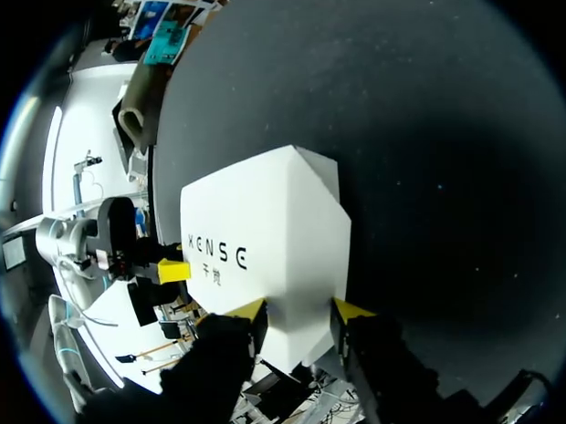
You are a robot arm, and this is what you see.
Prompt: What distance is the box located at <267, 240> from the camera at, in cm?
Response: 10.4

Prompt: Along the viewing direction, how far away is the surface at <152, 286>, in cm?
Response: 187.5

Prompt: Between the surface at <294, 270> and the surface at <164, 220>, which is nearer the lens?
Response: surface at <294, 270>

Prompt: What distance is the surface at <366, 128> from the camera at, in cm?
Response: 10.3

